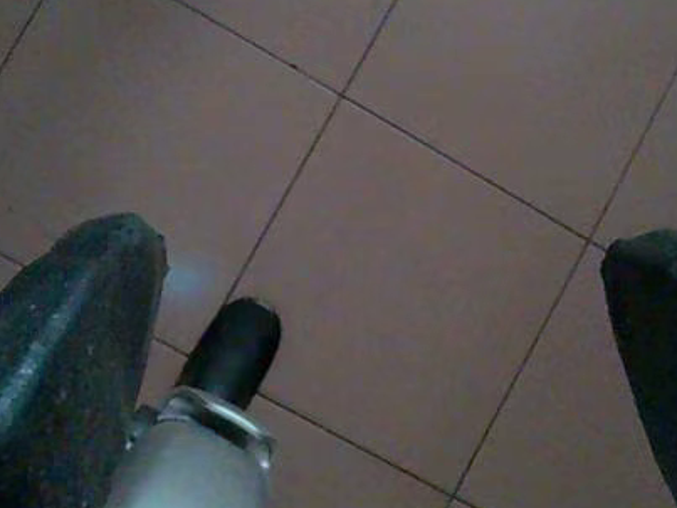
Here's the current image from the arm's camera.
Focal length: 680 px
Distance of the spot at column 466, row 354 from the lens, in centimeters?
71.0 cm

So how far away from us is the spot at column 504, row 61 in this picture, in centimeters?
70.4 cm

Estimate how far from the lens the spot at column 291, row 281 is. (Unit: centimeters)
67.7 cm

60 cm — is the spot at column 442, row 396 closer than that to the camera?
no

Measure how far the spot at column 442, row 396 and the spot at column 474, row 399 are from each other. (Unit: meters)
0.034 m

